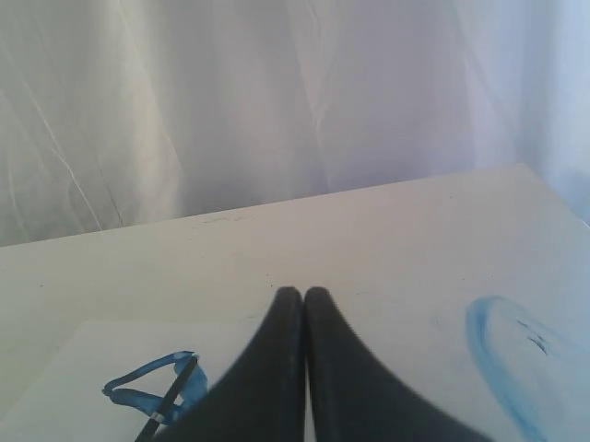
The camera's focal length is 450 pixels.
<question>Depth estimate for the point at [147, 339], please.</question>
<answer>Roughly 0.525 m.</answer>
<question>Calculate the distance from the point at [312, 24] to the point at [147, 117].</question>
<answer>Roughly 0.312 m.</answer>
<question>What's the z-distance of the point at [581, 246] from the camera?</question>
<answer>Roughly 0.521 m.</answer>
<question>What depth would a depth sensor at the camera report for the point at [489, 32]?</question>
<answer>Roughly 0.647 m.</answer>
